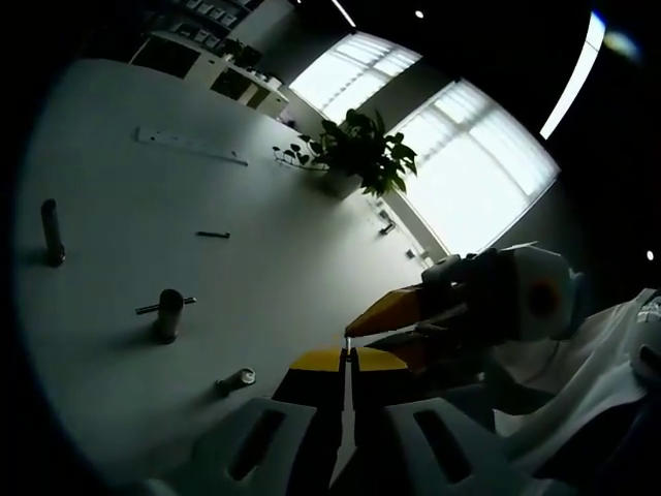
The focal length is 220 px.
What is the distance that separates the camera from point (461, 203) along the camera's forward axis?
83.26 inches

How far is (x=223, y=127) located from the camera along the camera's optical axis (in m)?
0.494

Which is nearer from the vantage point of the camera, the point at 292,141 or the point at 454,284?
the point at 454,284

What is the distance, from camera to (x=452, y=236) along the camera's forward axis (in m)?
2.184

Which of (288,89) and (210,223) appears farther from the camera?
(288,89)

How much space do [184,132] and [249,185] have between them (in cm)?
21.6

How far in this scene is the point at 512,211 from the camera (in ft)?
6.067

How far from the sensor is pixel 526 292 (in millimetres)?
113

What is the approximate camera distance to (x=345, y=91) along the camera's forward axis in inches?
105.31

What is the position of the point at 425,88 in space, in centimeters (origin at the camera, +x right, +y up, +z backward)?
(103.7, 210.2, -208.0)

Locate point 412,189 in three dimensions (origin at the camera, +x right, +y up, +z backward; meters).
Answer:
(0.781, 0.713, -2.340)

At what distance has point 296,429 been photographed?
0.152 ft

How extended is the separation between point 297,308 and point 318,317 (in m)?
0.040

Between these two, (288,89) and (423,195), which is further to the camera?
(288,89)

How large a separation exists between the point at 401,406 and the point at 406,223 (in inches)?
95.74

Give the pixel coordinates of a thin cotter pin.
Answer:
[348,339]

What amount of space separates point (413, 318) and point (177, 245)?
10.39 inches

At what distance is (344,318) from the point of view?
37.6 cm
